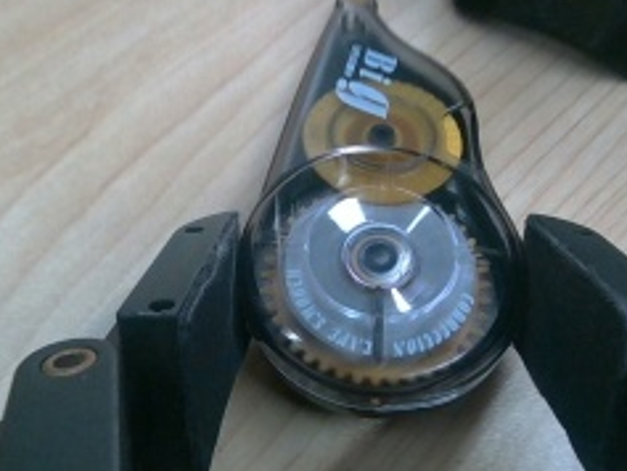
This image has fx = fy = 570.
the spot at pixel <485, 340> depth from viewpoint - 8.6 cm
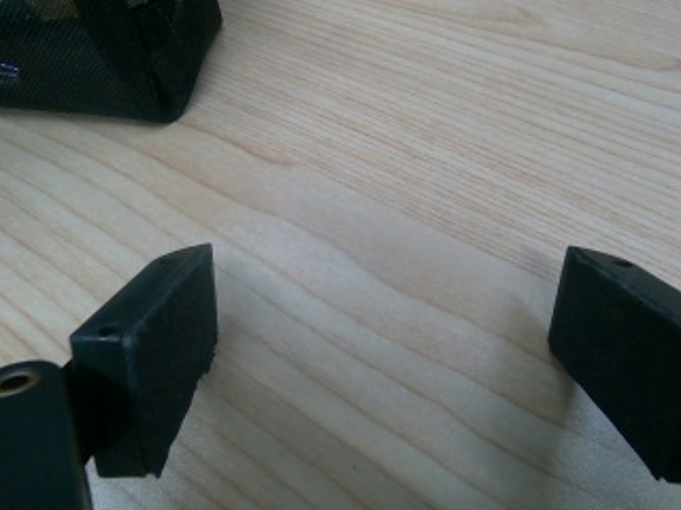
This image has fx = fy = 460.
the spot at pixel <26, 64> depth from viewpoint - 11.8 cm
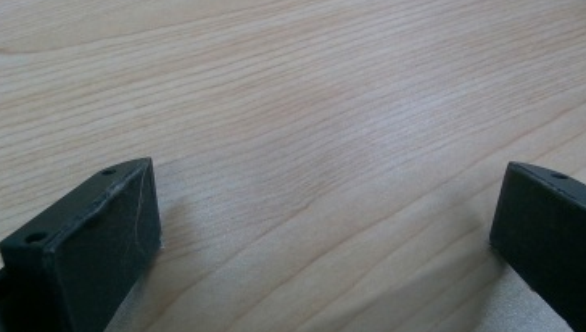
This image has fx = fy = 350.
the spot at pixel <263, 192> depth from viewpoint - 10.0 cm
